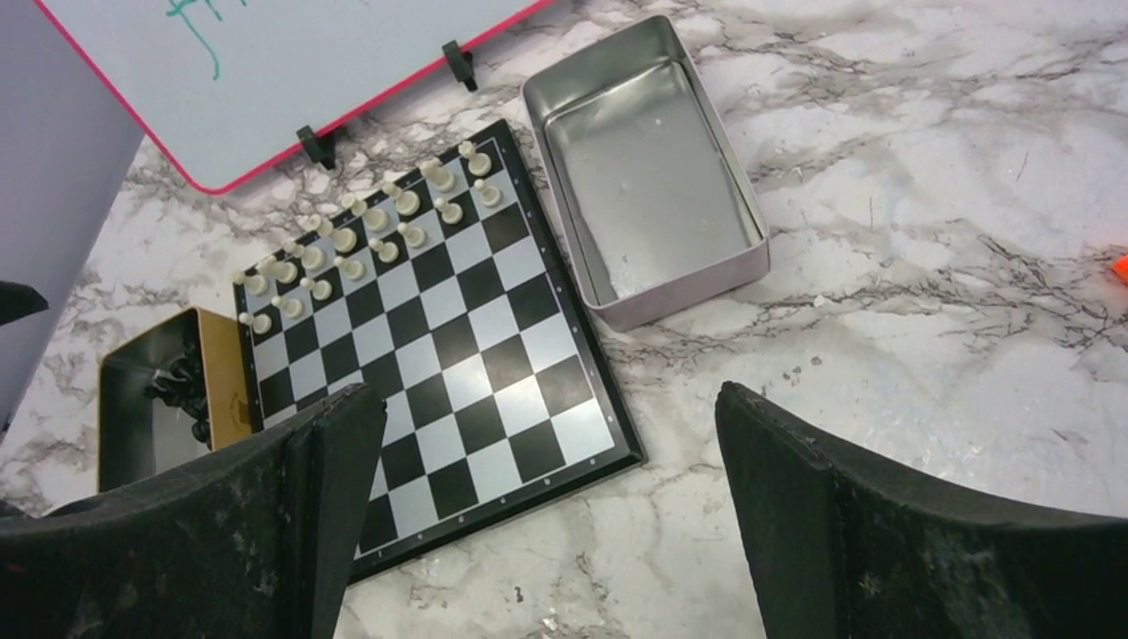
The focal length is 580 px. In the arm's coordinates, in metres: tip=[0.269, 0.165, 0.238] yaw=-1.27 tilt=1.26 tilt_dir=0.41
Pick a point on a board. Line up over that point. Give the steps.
Board: at (456, 329)
Going straight down, the gripper lands at: (688, 478)
Gap right in the image ≈ -0.152 m
Gap up in the image ≈ 0.108 m
Image right, in the arm's axes = (cos(yaw), sin(yaw)) = (cos(-1.27), sin(-1.27)) = (0.296, -0.955)
Image up, in the arm's axes = (-sin(yaw), cos(yaw)) = (0.955, 0.296)
Move = gap right × image right + gap up × image up = -0.152 × (0.296, -0.955) + 0.108 × (0.955, 0.296) = (0.058, 0.177) m
New position = tip + move = (0.269, 0.165) + (0.058, 0.177) = (0.327, 0.342) m
Length of the move = √(0.058² + 0.177²) = 0.186 m
Lined up to begin with (within 0.02 m)? 0.186 ≥ 0.02, so no
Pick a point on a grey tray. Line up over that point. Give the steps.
Grey tray: at (648, 180)
Going straight down, the gripper lands at: (688, 478)
Gap right in the image ≈ -0.010 m
Gap up in the image ≈ 0.204 m
Image right, in the arm's axes = (cos(yaw), sin(yaw)) = (cos(-1.27), sin(-1.27)) = (0.296, -0.955)
Image up, in the arm's axes = (-sin(yaw), cos(yaw)) = (0.955, 0.296)
Move = gap right × image right + gap up × image up = -0.010 × (0.296, -0.955) + 0.204 × (0.955, 0.296) = (0.192, 0.070) m
New position = tip + move = (0.269, 0.165) + (0.192, 0.070) = (0.461, 0.235) m
Length of the move = √(0.192² + 0.070²) = 0.204 m
Lined up to begin with (within 0.02 m)? 0.204 ≥ 0.02, so no
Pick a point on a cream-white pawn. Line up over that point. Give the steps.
Cream-white pawn: at (479, 163)
Going straight down, the gripper lands at: (688, 478)
Gap right in the image ≈ -0.135 m
Gap up in the image ≈ 0.238 m
Image right, in the arm's axes = (cos(yaw), sin(yaw)) = (cos(-1.27), sin(-1.27)) = (0.296, -0.955)
Image up, in the arm's axes = (-sin(yaw), cos(yaw)) = (0.955, 0.296)
Move = gap right × image right + gap up × image up = -0.135 × (0.296, -0.955) + 0.238 × (0.955, 0.296) = (0.187, 0.199) m
New position = tip + move = (0.269, 0.165) + (0.187, 0.199) = (0.456, 0.364) m
Length of the move = √(0.187² + 0.199²) = 0.273 m
Lined up to begin with (within 0.02 m)? 0.273 ≥ 0.02, so no
